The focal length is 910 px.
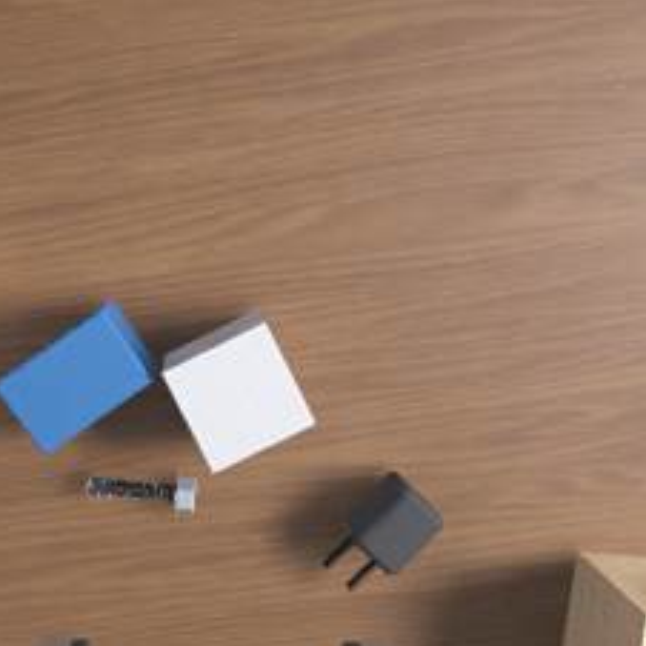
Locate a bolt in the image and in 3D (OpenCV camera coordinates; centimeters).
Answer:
[147, 490], at (-7.0, 6.6, 35.4)

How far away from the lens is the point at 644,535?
39.3 cm

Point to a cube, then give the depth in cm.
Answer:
(235,393), 32.2 cm

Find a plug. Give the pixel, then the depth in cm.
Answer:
[387,527], 34.9 cm

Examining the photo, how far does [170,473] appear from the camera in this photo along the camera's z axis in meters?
0.36

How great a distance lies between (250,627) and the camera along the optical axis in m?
0.38

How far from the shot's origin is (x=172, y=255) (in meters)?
0.35

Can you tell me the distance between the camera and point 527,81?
363 millimetres

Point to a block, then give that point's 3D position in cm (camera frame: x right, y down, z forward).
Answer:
(78, 378), at (-8.8, 2.0, 31.8)
